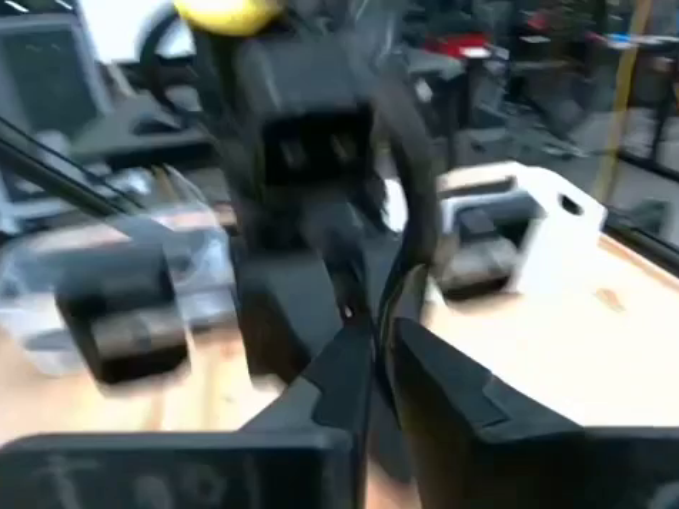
1. From the camera's point of view, which is nearer: the point at (629, 237) or the point at (266, 201)?
point at (266, 201)
2. Camera-to-point at (544, 156) range (millimetres)?
3236
3. Compute the depth of the point at (619, 354) in camera coordinates. (in millimetres)
373
4. Let me know the depth of the point at (22, 270). (in millimetres)
454
5. what's the real distance the point at (505, 77) to the point at (266, 201)
(in millimetres)
2240
6. What's the z-distance of the point at (615, 27) from the camera (millimetres)?
2110
7. I'd like to know the distance between the point at (619, 354) and the point at (629, 237). (in millimetres)
200
